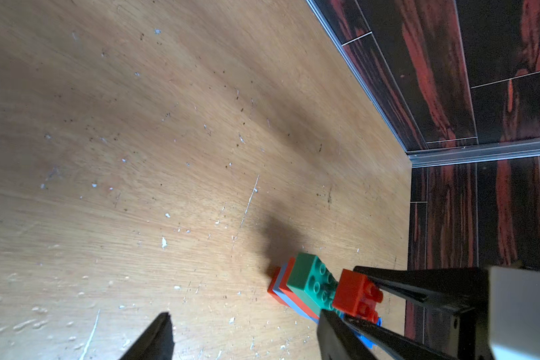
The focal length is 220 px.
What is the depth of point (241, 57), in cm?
25.0
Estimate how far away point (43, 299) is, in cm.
13.6
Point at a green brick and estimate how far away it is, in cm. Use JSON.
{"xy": [313, 283], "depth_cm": 19.3}
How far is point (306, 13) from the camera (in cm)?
34.7
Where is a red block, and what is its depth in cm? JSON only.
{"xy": [357, 296], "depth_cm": 17.8}
